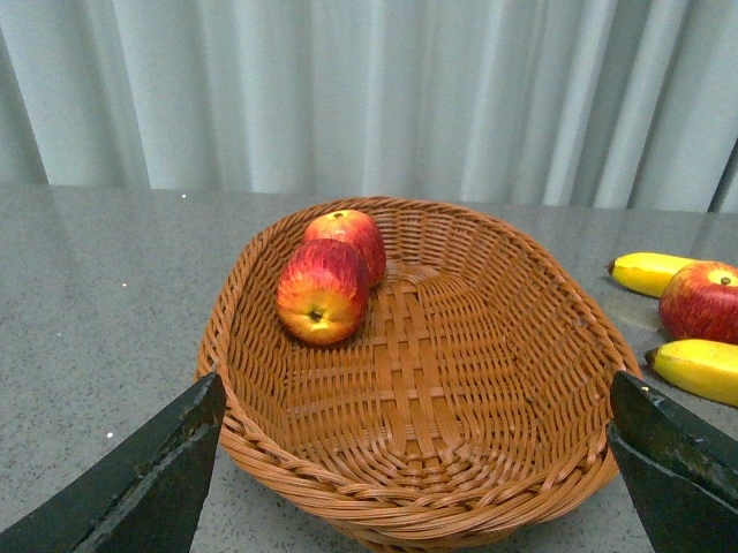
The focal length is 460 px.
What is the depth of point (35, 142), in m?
0.661
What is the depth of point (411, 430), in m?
0.270
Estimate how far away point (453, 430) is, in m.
0.271
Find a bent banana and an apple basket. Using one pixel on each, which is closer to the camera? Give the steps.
Bent banana: pixel (698, 365), depth ≈ 31.5 cm
Apple basket: pixel (442, 431), depth ≈ 27.0 cm
Comparison: 27.0 < 31.5
Closer to the camera: apple basket
